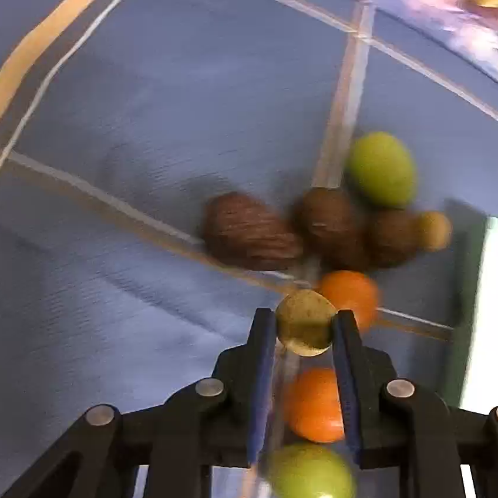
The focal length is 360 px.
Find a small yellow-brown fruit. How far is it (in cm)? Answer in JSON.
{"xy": [304, 320], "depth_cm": 11.6}
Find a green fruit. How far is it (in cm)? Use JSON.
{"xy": [313, 480], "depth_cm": 12.8}
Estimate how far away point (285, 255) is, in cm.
17.9
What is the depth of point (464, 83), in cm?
31.5
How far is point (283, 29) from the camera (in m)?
0.25
